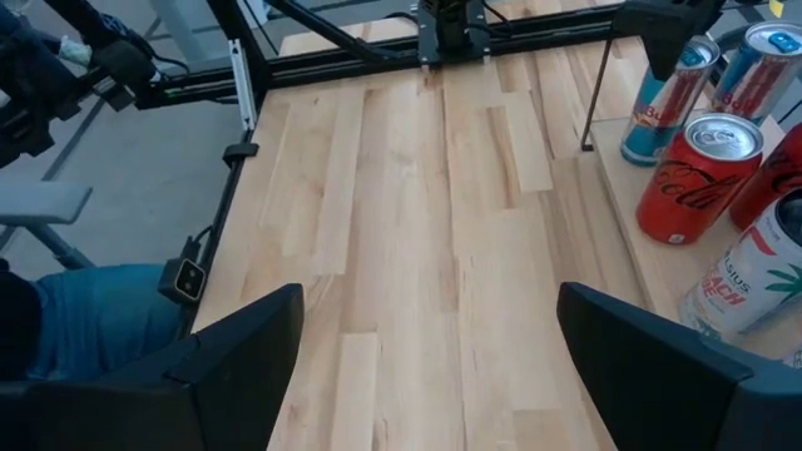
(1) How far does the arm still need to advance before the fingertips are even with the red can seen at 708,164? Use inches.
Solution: 8.7 in or so.
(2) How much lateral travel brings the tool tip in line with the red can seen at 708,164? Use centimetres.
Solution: 23.6 cm to the right, approximately.
